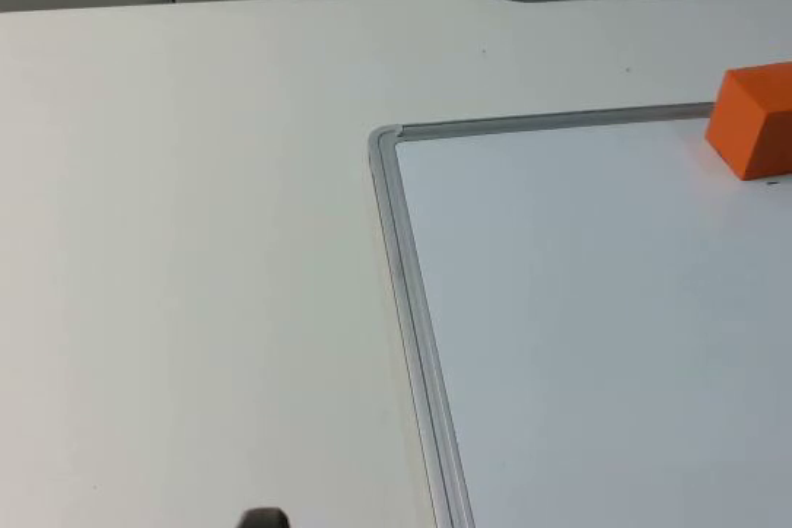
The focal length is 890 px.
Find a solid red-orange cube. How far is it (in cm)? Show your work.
Pixel: (751, 118)
Endpoints: (748, 69), (748, 178)
Span in the image = 178 - 69 = 109 px
True span ≈ 6.6 cm
Distance from the camera = focal length · true span / span in the image = 890 · 6.6 / 109 = 53.9 cm
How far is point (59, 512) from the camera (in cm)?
42.9
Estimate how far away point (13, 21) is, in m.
0.723
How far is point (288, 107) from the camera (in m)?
0.639
